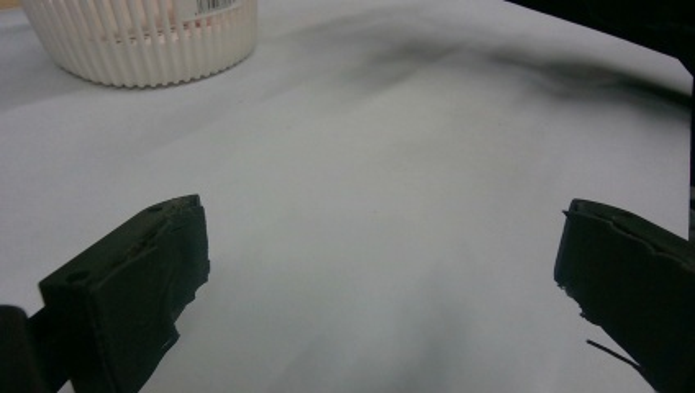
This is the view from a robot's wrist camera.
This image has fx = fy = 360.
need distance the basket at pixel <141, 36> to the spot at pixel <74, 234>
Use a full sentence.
The actual distance between the basket at pixel <141, 36> and the spot at pixel <74, 234> is close to 12.8 cm.

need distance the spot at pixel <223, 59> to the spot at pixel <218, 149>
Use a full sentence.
The actual distance between the spot at pixel <223, 59> and the spot at pixel <218, 149> is close to 9.5 cm.

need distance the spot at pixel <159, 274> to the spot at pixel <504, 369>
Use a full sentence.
The actual distance between the spot at pixel <159, 274> and the spot at pixel <504, 369> is close to 12.9 cm.

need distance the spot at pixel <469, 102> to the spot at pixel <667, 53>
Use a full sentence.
The actual distance between the spot at pixel <469, 102> and the spot at pixel <667, 53> is close to 39.0 cm.

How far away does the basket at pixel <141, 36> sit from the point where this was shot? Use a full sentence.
The camera sees the basket at pixel <141, 36> at a depth of 21.2 cm.

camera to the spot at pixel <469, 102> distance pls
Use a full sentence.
The distance between the camera and the spot at pixel <469, 102> comes out to 28.6 cm.

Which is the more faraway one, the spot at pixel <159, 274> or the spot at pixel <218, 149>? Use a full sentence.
When the spot at pixel <159, 274> and the spot at pixel <218, 149> are compared by camera distance, the farther is the spot at pixel <218, 149>.

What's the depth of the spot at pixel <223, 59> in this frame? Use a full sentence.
The distance from the camera to the spot at pixel <223, 59> is 25.9 cm.

